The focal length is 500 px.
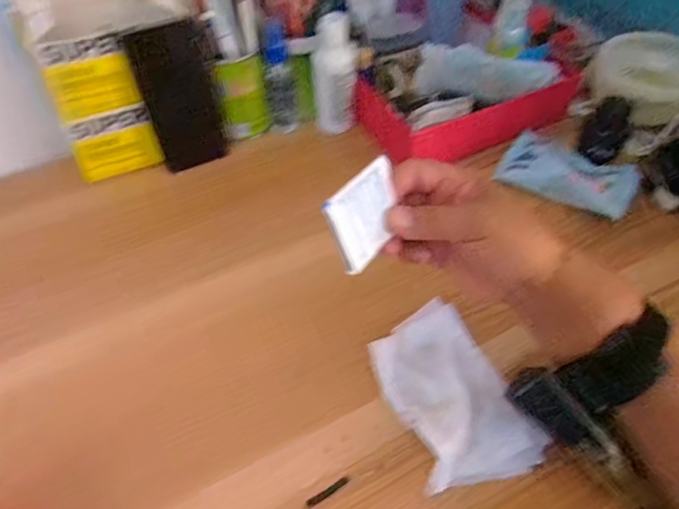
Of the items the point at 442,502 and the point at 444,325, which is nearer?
the point at 442,502

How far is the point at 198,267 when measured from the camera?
607 mm

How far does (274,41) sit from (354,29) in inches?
4.88

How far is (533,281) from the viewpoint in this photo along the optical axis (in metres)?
0.337

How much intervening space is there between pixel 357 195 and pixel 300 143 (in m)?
0.323

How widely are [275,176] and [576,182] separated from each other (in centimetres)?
32.7

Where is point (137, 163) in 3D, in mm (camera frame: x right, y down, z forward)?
(-216, -98, 533)

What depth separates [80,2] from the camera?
1.458 ft

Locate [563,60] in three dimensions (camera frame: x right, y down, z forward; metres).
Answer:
(0.273, -0.236, 0.607)

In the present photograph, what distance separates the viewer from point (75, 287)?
22.10 inches

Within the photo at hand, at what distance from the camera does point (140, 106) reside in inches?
19.38

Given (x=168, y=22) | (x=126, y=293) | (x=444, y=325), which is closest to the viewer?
(x=444, y=325)

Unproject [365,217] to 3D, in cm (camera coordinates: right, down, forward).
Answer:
(1.5, -2.2, 29.8)

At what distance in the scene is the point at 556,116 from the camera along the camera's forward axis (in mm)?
519

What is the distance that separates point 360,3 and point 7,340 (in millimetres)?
535

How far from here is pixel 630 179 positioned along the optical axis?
19.15 inches

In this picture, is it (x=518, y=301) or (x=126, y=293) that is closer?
(x=518, y=301)

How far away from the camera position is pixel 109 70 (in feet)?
1.477

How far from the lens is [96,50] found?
0.440 meters

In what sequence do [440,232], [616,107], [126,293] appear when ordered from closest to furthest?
[440,232] < [616,107] < [126,293]

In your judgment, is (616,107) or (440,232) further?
(616,107)

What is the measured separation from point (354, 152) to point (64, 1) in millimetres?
313

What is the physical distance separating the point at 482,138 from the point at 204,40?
1.008 feet
